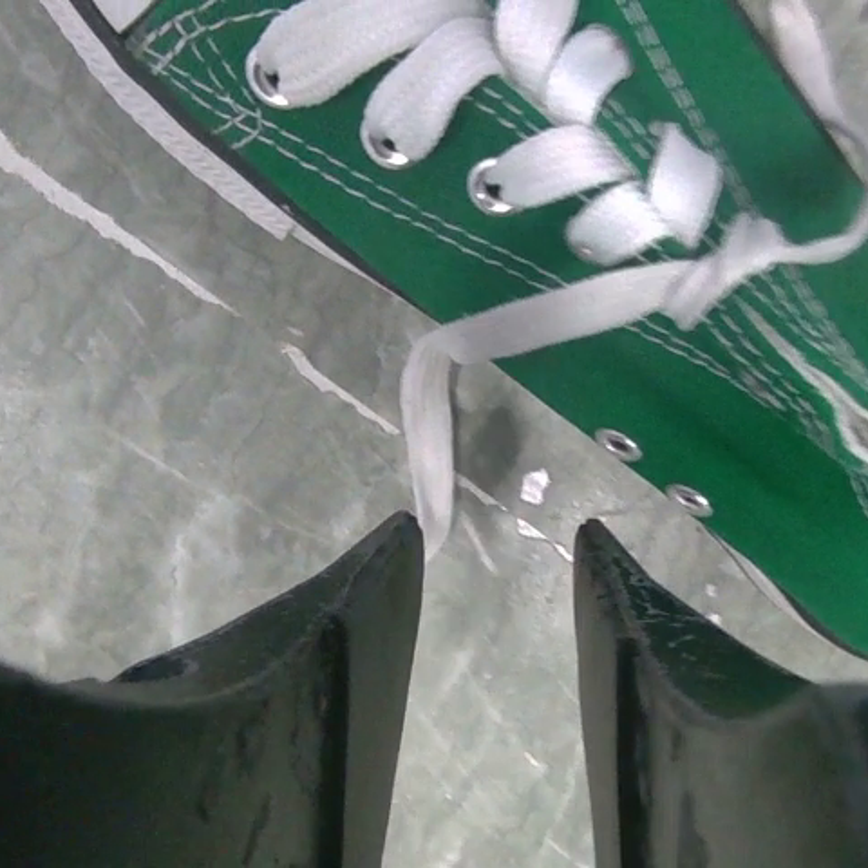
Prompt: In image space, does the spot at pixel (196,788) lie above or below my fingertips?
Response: Below

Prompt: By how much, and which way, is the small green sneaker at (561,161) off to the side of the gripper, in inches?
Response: Right by 0.4 in

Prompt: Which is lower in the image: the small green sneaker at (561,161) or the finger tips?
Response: The finger tips

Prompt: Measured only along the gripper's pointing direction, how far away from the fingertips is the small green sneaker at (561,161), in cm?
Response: Roughly 1.9 cm

